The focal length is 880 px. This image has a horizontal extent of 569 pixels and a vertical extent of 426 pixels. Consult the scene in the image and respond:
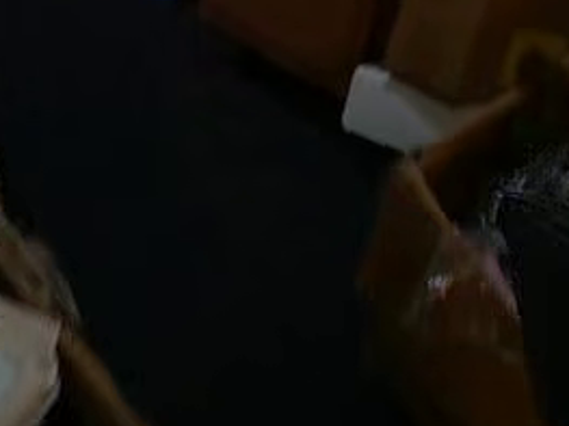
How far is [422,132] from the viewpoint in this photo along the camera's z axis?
94.2 centimetres

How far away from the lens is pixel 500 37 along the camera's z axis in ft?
2.958

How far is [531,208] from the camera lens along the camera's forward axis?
11.3 centimetres

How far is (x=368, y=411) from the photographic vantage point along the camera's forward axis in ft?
2.929

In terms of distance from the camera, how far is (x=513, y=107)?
68.2 cm

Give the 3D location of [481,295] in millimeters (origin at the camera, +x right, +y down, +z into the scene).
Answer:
(119, 49, 569)

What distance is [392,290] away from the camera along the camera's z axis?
71.7 cm

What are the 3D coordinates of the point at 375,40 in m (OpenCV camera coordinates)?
(0.105, -0.202, 1.025)

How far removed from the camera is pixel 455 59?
2.980 ft

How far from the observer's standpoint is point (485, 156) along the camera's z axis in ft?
2.257

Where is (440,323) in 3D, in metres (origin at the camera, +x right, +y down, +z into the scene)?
(0.096, 0.068, 0.583)

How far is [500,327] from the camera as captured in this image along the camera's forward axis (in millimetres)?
574
